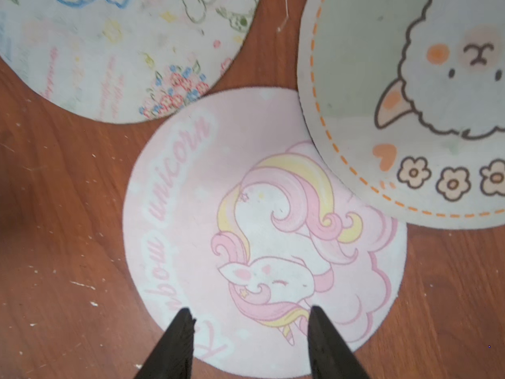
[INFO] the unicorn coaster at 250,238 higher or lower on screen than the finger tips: Higher.
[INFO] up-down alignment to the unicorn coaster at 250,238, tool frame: Down 2.6 centimeters.
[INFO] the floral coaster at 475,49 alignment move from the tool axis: Right 11.6 centimeters and up 7.8 centimeters.
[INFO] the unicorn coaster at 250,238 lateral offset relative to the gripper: Left 0.3 centimeters.
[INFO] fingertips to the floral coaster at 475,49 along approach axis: 9.2 centimeters.
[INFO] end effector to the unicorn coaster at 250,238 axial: 7.4 centimeters.
